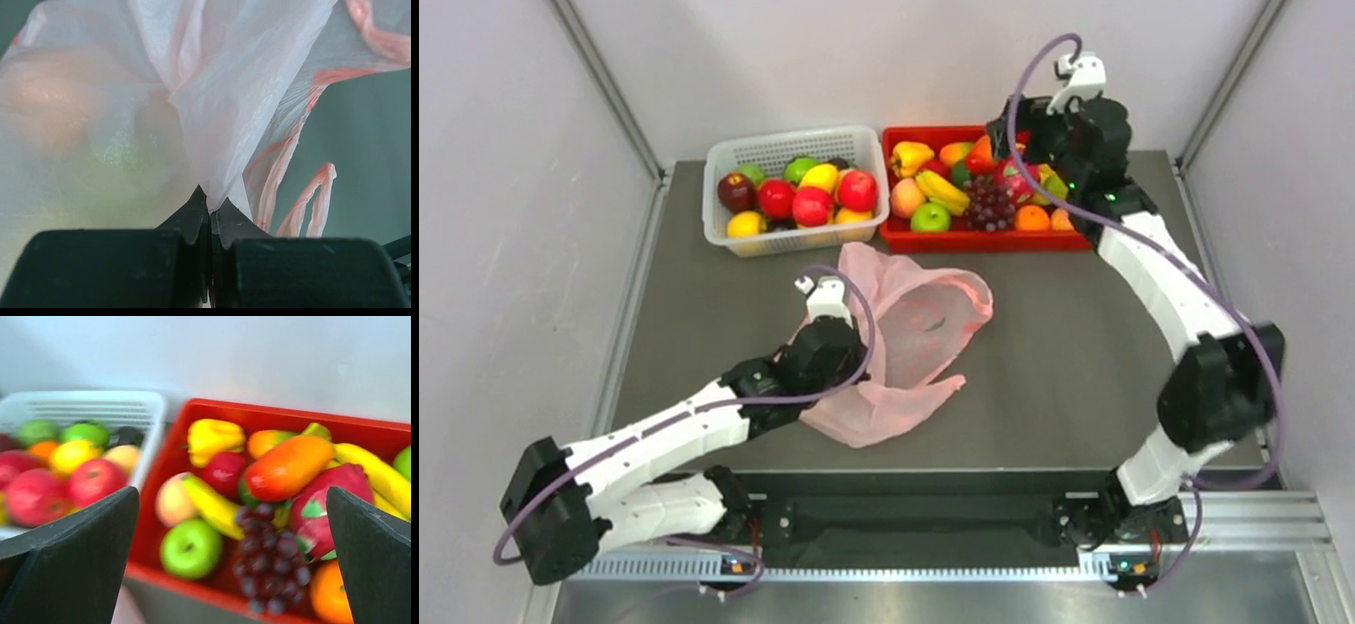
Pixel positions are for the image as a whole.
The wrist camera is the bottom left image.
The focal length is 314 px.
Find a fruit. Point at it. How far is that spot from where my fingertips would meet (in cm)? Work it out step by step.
Where the fingertips would meet: at (232, 493), depth ≈ 14.9 cm
Fruit: at (292, 468), depth ≈ 34.2 cm
Forward = object depth - fingertip depth = 34.2 - 14.9 = 19.3 cm
Right of the fingertips ≈ 6.1 cm
Down from the fingertips ≈ -0.1 cm
Straight-line distance = √(forward² + right² + down²) = √(19.3² + 6.1² + (-0.1)²) = 20.2 cm
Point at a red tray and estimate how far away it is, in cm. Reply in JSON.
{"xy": [256, 410], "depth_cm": 49.0}
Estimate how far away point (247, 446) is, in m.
0.522
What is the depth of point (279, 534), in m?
0.328
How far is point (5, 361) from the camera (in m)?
0.631
